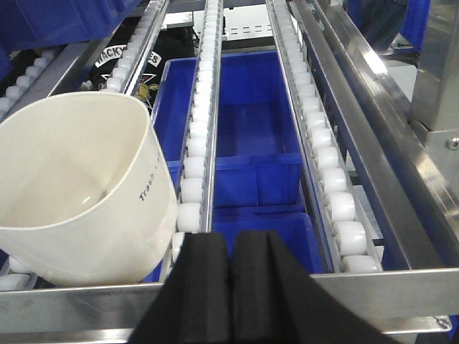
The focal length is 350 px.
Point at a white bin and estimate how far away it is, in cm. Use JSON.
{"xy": [85, 186], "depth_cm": 35.3}
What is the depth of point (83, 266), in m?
0.252
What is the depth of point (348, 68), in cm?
53.5
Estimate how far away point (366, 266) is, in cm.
28.6
